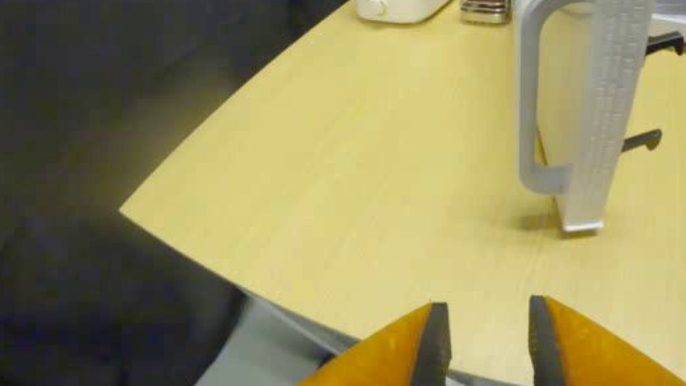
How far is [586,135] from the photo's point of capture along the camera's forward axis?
0.212 meters

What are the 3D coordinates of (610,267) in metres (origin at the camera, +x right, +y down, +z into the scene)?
(0.196, 0.073, 0.275)

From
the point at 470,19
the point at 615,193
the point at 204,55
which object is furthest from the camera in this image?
the point at 204,55

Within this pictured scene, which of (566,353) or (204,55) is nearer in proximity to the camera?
(566,353)

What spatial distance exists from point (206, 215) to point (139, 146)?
0.456m

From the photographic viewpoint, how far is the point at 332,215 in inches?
15.38

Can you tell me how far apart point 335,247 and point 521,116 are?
0.670 ft

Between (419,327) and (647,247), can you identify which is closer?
(419,327)

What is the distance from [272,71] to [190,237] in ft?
0.999

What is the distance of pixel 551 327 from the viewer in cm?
11.6

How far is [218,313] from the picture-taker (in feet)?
3.444

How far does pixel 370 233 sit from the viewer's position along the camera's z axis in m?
0.367

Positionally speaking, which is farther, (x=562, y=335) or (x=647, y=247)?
(x=647, y=247)

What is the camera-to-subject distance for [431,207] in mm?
365

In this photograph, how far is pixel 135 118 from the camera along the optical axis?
756 millimetres

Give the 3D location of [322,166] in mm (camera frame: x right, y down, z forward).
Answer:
(-22, -30, 437)

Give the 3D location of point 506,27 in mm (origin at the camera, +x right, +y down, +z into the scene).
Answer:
(225, -269, 532)

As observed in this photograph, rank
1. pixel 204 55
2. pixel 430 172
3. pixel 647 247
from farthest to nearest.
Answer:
1. pixel 204 55
2. pixel 430 172
3. pixel 647 247

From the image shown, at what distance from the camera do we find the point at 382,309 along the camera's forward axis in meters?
0.316

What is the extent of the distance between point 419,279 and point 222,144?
1.009ft

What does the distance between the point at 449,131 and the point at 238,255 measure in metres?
0.252

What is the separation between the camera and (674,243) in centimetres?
26.4

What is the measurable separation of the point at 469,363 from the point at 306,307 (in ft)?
0.438
